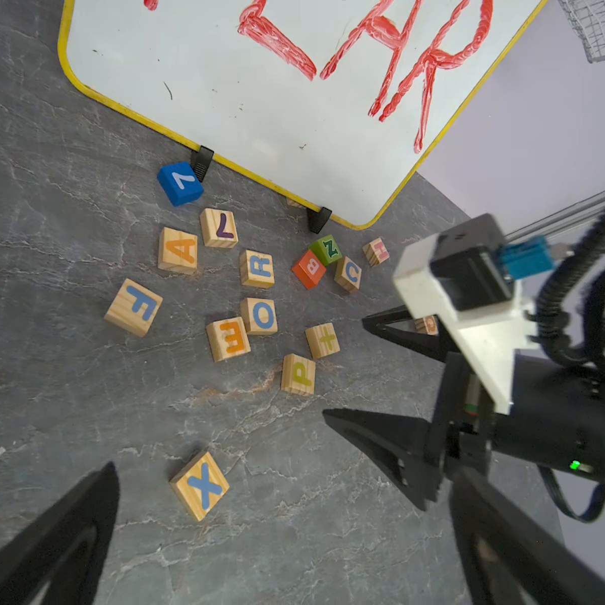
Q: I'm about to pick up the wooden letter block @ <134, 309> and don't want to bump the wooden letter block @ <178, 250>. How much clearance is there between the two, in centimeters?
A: 2.7 cm
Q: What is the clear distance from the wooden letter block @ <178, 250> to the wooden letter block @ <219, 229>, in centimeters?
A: 1.6 cm
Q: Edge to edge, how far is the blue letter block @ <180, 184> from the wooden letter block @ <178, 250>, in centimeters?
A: 3.2 cm
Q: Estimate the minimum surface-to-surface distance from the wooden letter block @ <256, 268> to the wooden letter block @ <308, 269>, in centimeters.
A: 4.0 cm
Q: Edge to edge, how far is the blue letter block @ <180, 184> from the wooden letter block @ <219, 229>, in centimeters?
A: 1.4 cm
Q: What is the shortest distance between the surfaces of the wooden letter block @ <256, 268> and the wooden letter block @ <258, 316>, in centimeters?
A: 1.7 cm
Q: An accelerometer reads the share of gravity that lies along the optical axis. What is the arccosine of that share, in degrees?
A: 45 deg
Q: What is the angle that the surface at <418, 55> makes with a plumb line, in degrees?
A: 29 deg
